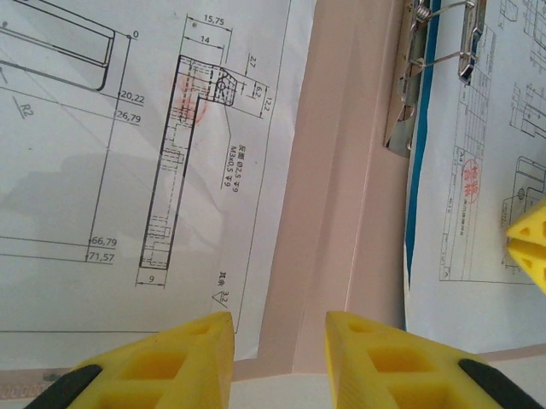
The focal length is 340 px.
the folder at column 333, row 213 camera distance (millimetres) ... 149
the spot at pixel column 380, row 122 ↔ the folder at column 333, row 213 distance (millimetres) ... 51
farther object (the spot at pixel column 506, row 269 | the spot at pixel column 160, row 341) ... spot at pixel column 506, row 269
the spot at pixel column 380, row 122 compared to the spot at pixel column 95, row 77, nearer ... spot at pixel column 95, row 77
